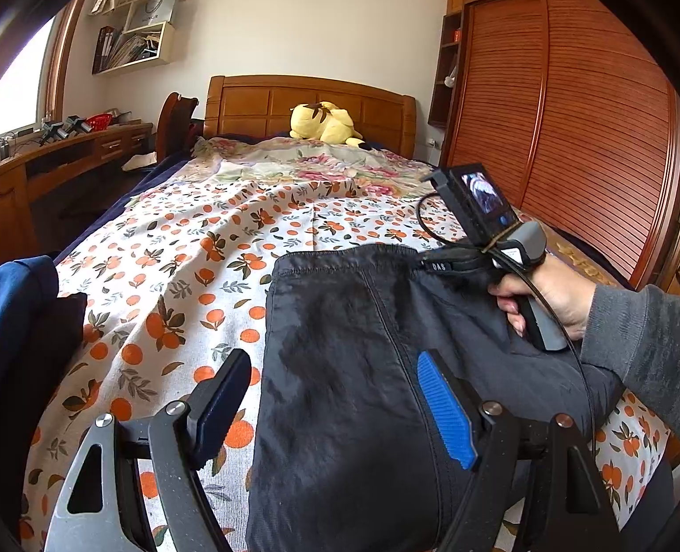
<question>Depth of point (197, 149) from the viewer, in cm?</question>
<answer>I'd estimate 113.5 centimetres.</answer>
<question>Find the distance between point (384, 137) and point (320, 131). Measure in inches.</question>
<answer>I'd say 20.5 inches.</answer>
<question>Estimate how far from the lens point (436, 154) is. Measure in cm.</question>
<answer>Point (436, 154) sits about 187.8 centimetres away.</answer>
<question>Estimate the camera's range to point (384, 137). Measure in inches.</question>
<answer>Somewhere near 67.3 inches.</answer>
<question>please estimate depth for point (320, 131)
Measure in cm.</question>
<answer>The camera is 142.6 centimetres from point (320, 131).</answer>
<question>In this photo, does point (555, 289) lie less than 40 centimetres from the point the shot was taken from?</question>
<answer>Yes</answer>
